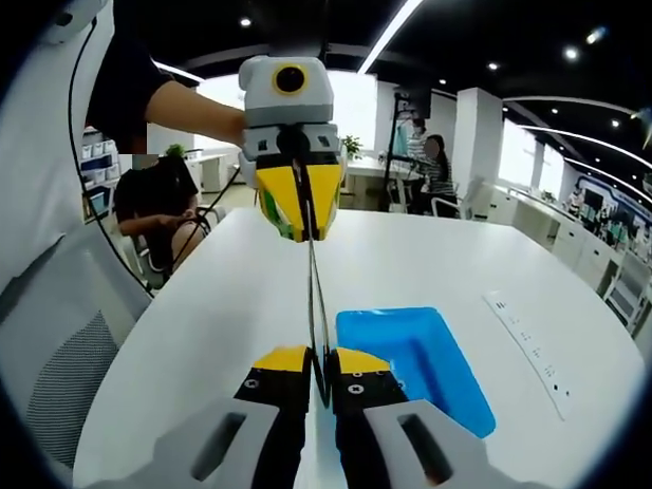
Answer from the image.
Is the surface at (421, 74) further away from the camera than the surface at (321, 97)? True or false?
true
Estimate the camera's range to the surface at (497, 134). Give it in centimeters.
286.1
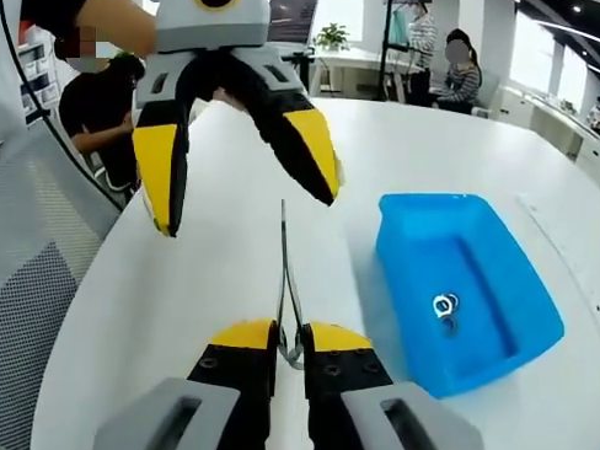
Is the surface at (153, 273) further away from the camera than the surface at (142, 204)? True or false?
false
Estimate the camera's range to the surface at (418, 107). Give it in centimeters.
62.9
